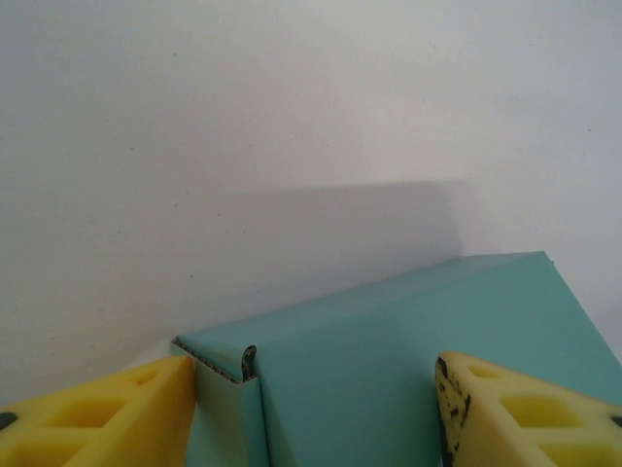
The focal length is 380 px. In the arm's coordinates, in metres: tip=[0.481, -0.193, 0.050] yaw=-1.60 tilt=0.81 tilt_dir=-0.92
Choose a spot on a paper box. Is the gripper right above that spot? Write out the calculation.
Paper box: pixel (408, 361)
Spot straight below the gripper: (315, 375)
Error right in the image: about 0.020 m
Error up in the image: about 0.003 m
Image right, in the arm's axes = (cos(yaw), sin(yaw)) = (cos(-1.60), sin(-1.60)) = (-0.029, -1.000)
Image up, in the arm's axes = (-sin(yaw), cos(yaw)) = (1.000, -0.029)
Move = error right * image right + error up * image up = 0.020 * (-0.029, -1.000) + 0.003 * (1.000, -0.029) = (0.002, -0.020) m
New position = tip + move = (0.481, -0.193) + (0.002, -0.020) = (0.483, -0.213) m
Distance to move = sqrt(0.002^2 + (-0.020)^2) = 0.02010 m
Lined up (within 0.02 m)? 0.02010 >= 0.02, so no
